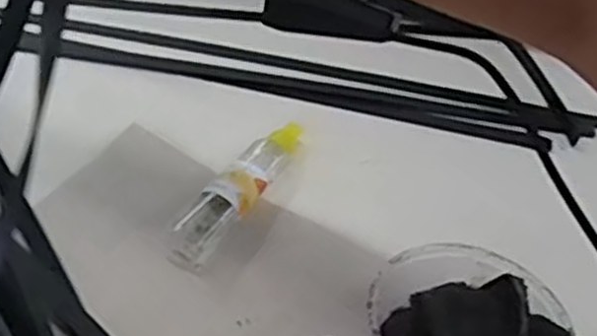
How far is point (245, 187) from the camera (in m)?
0.560
